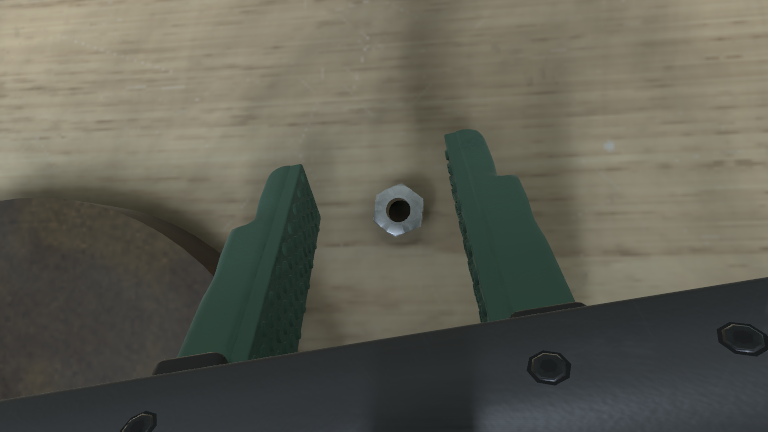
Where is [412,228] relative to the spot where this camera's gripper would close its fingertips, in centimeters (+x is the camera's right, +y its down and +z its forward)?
(1.1, 1.6, 2.8)

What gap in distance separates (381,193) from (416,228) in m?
0.018

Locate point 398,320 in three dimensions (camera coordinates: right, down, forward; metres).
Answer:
(0.005, 0.038, 0.186)

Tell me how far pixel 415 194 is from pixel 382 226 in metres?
0.016

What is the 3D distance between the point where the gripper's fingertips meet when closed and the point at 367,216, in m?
0.040

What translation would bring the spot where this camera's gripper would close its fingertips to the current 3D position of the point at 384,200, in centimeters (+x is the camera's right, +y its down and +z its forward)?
(0.2, 0.6, 3.0)

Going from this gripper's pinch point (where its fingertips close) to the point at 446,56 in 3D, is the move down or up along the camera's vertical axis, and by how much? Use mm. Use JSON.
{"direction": "up", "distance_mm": 48}

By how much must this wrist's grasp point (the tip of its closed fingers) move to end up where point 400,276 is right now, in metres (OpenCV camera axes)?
(0.007, 0.033, 0.035)

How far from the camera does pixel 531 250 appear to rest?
9.4 cm

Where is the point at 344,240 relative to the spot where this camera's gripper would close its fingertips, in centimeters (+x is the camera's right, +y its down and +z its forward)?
(-1.3, 2.0, 3.9)

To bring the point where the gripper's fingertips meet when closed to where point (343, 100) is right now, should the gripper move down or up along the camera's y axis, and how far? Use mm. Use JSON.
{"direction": "up", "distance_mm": 33}

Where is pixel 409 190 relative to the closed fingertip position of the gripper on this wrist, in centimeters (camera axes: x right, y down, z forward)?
(1.0, 0.2, 2.9)

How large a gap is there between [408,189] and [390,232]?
1.6 cm

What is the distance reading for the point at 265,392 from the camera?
6.4 centimetres

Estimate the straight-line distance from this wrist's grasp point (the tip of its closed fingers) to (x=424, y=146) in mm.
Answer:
43

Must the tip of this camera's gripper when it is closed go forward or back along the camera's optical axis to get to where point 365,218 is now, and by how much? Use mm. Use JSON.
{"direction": "forward", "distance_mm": 38}

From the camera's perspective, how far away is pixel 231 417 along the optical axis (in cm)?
6.2

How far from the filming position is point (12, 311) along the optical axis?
18.0cm

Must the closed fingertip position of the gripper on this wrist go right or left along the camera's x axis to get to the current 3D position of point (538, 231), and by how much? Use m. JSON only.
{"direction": "right", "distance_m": 0.031}

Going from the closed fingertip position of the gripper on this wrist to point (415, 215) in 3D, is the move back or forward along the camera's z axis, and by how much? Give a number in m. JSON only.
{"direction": "forward", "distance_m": 0.028}
